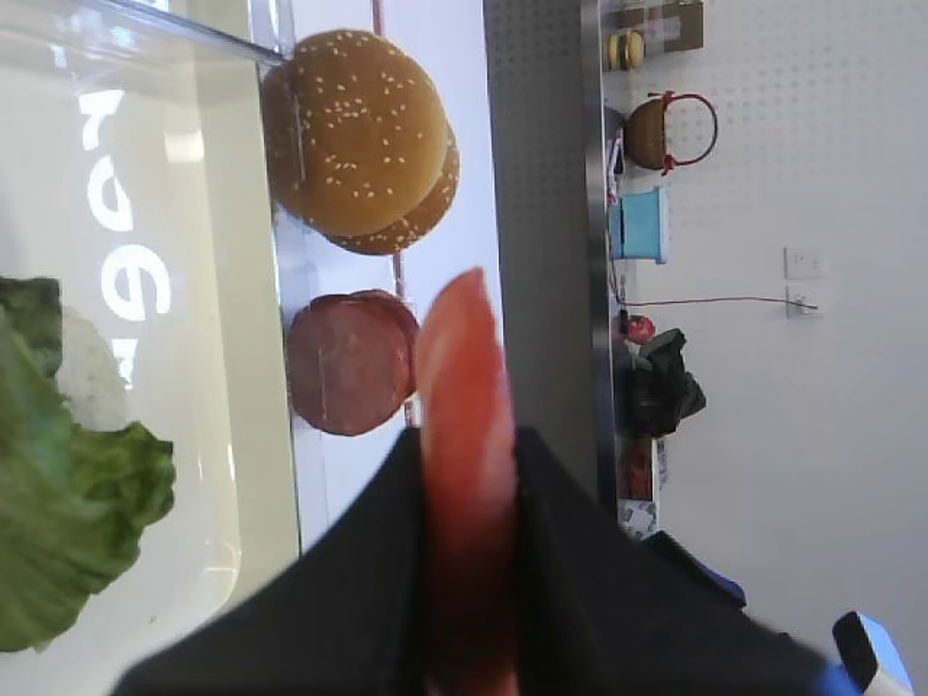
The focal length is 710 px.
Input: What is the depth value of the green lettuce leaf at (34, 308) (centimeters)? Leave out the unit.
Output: 17.6
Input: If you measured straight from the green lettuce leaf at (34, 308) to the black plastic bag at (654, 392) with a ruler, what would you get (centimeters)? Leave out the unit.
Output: 161.0
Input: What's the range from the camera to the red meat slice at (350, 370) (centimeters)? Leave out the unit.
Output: 32.0
